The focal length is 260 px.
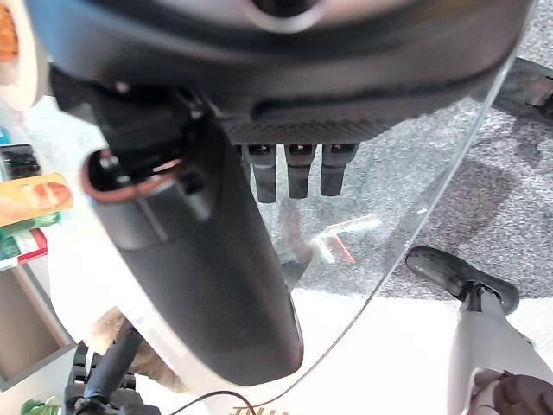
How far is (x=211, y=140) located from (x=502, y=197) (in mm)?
594

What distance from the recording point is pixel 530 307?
20.06 inches

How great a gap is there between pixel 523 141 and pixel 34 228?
86.9 centimetres

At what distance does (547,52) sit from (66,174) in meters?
0.823

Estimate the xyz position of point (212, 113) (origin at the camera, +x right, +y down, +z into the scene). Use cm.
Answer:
(-1.6, -2.5, 6.4)

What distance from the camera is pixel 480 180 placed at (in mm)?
485

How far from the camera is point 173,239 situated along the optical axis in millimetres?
64

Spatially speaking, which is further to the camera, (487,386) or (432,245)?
(432,245)

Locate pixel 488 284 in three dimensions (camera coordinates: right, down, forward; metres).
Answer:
(0.411, 0.137, 0.508)

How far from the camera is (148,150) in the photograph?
0.197 ft

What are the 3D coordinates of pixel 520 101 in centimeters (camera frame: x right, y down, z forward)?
(39.5, -18.3, 42.1)

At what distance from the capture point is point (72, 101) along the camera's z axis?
56mm

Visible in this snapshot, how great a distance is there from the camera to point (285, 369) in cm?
11.2

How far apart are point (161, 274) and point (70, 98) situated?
4.5cm

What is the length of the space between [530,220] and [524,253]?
0.065 metres

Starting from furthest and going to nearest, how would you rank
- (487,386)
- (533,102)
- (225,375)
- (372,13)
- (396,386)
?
(396,386)
(533,102)
(487,386)
(225,375)
(372,13)

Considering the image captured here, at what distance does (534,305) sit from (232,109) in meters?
0.707

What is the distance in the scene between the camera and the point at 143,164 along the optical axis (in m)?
0.061

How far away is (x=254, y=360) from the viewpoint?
100mm

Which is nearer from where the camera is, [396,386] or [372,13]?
[372,13]

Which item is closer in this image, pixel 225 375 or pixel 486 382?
pixel 225 375

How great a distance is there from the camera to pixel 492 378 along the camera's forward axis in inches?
10.09

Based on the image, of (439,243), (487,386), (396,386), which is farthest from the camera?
(396,386)
